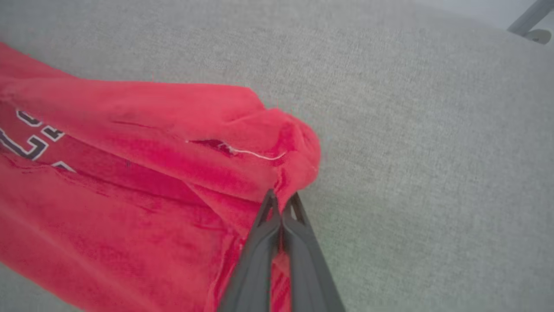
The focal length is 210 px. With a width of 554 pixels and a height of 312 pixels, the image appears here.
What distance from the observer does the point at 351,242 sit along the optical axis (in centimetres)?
15.0

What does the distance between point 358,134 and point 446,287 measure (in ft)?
0.405

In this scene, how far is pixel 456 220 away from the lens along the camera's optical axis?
15.5cm

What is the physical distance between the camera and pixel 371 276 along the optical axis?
145mm

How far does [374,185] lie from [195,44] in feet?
0.661

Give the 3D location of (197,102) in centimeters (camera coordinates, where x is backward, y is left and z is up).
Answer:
(-15.4, 5.7, 3.8)

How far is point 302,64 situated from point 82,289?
0.238 metres

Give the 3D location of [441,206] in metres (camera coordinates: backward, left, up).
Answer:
(-0.157, -0.125, -0.039)

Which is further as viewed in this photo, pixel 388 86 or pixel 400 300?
pixel 388 86

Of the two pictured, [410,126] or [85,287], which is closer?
[85,287]

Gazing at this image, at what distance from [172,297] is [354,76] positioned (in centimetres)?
21.9

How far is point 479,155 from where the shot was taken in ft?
0.559

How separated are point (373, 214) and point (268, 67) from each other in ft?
0.493

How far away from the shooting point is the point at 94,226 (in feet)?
0.481

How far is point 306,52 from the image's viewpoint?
0.199 metres

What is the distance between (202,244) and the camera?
0.142 meters

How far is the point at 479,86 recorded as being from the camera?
193mm

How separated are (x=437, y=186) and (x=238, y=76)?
0.186 meters

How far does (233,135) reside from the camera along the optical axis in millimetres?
141

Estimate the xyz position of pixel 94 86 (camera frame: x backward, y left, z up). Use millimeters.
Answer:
(-171, 149, 56)
